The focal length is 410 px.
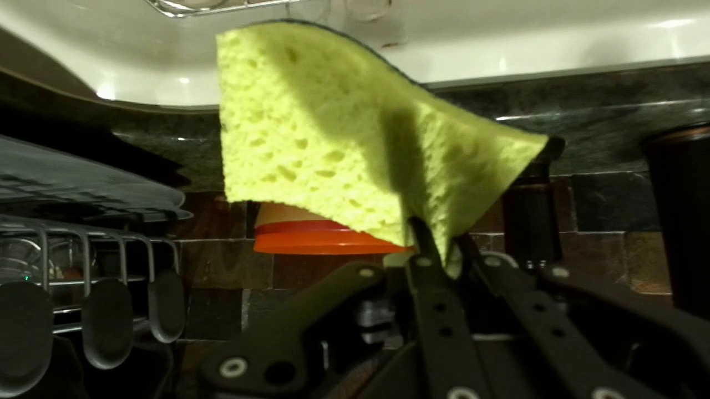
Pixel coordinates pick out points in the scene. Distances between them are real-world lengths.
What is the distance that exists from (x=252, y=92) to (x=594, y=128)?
191 millimetres

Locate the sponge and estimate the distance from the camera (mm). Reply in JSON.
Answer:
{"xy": [327, 132], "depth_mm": 153}

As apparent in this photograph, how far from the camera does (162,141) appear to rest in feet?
0.858

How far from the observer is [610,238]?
1.071ft

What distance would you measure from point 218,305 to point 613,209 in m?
0.363

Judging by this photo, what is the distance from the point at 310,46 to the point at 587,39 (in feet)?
0.495

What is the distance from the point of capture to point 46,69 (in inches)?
8.80

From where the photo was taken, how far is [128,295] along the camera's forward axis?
30.4 cm

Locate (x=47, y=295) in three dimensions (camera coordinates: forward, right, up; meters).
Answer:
(0.254, -0.194, -0.059)

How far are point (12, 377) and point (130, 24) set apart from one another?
0.207 m

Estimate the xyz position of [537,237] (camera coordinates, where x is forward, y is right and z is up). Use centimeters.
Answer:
(24.5, 10.8, -2.2)

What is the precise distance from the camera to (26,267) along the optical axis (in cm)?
27.6

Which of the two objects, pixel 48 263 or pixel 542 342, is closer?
pixel 542 342

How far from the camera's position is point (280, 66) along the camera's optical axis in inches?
5.70

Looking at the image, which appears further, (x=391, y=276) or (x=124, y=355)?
(x=124, y=355)

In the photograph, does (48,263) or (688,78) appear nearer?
(688,78)

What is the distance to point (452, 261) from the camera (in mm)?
147

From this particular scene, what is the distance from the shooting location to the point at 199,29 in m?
0.249
